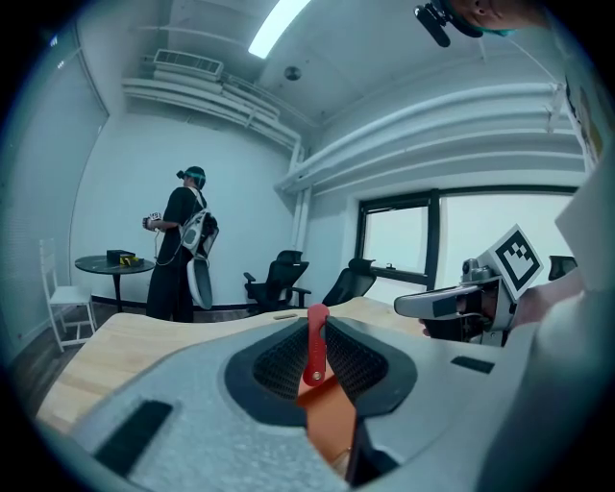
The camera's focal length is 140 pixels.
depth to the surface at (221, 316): 1.610 m
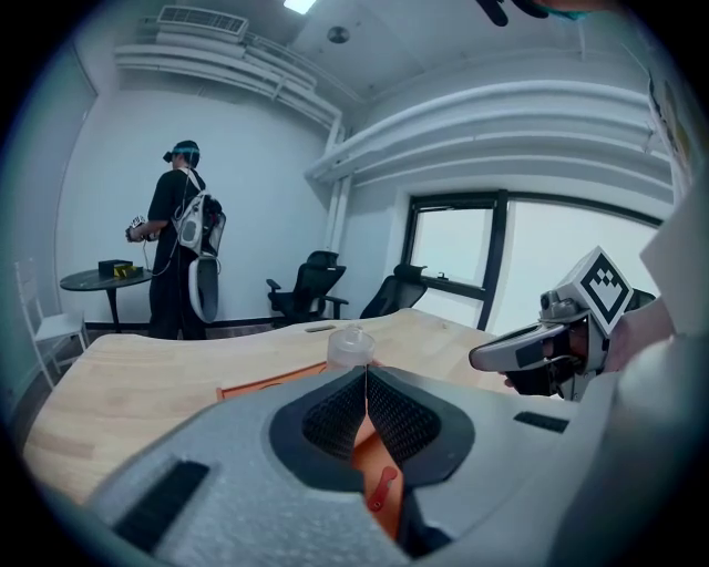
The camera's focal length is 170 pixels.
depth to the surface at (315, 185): 2.013 m
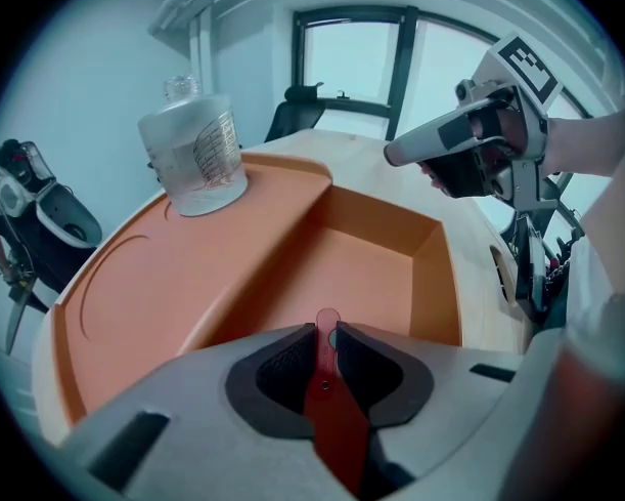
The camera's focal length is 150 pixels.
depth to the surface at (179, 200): 0.089 m
